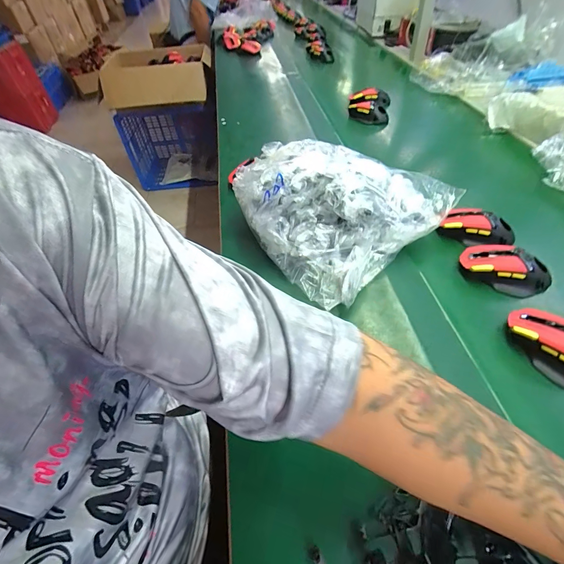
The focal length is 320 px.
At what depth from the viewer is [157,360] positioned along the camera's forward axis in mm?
200

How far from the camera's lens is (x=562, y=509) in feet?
0.62

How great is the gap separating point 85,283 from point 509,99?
886mm

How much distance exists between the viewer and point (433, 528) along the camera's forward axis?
0.28 metres

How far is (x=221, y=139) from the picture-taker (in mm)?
827

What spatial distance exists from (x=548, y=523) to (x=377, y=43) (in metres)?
1.59

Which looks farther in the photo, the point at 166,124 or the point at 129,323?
the point at 166,124

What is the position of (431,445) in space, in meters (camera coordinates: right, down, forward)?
(0.092, 0.101, 0.198)

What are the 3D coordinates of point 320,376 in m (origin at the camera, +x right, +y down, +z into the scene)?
(0.026, 0.062, 0.210)

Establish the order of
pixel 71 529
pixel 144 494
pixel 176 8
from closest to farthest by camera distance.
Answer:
1. pixel 71 529
2. pixel 144 494
3. pixel 176 8

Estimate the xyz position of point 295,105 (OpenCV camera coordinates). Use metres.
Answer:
(0.045, -0.583, 1.048)

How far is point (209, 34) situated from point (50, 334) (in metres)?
1.92

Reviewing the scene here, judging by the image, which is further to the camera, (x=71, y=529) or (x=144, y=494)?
(x=144, y=494)

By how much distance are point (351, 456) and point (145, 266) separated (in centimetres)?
19.2

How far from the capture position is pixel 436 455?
19.7 cm

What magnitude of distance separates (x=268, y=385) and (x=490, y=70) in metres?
1.12

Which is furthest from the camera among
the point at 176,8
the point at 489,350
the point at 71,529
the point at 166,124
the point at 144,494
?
the point at 166,124

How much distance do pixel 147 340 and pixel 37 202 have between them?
92mm

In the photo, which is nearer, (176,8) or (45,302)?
(45,302)

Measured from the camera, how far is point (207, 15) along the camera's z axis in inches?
61.43

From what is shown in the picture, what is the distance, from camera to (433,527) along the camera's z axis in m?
0.28

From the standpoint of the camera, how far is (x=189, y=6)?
5.191 feet

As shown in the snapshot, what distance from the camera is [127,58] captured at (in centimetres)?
151.5
